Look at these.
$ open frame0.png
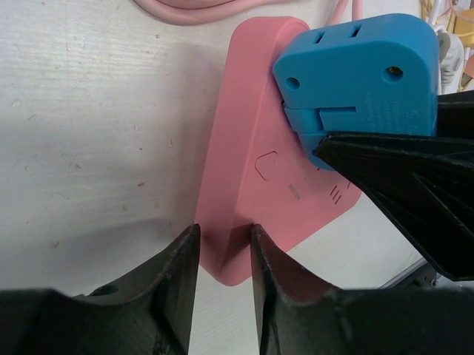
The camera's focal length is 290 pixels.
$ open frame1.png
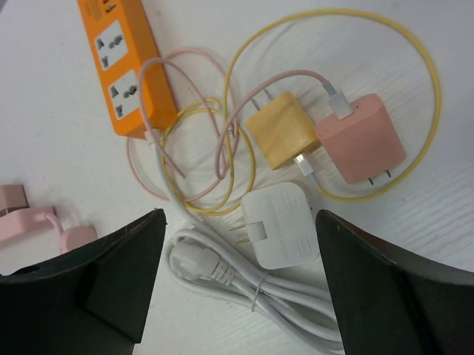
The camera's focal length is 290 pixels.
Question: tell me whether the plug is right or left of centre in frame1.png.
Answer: right

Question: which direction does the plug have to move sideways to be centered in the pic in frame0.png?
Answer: left

